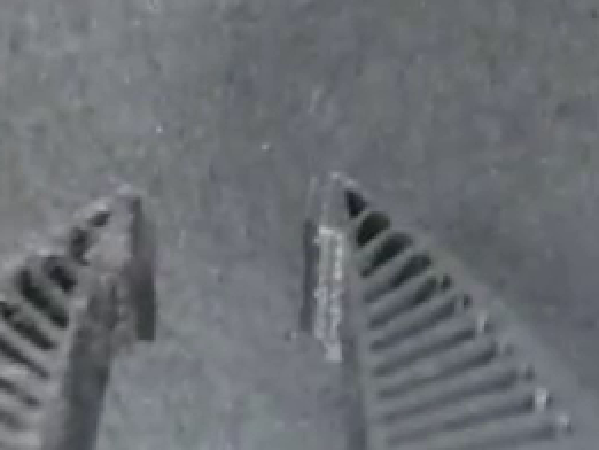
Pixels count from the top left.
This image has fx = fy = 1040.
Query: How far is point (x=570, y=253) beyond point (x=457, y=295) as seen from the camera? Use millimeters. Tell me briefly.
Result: Depth difference is 48 millimeters.
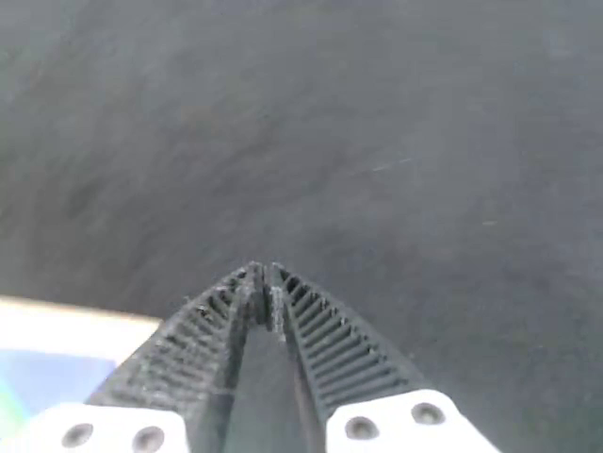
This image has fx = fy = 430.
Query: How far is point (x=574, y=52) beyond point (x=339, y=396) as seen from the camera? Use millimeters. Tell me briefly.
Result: Depth difference is 99 millimeters.
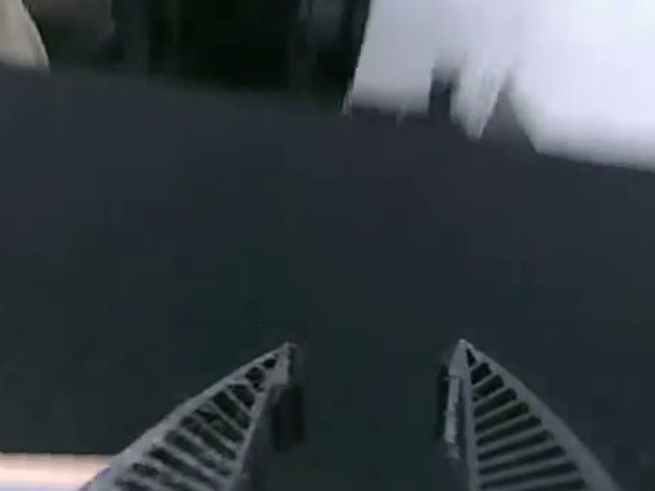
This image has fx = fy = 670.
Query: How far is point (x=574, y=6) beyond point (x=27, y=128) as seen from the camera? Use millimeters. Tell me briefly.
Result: Depth difference is 367 millimeters.
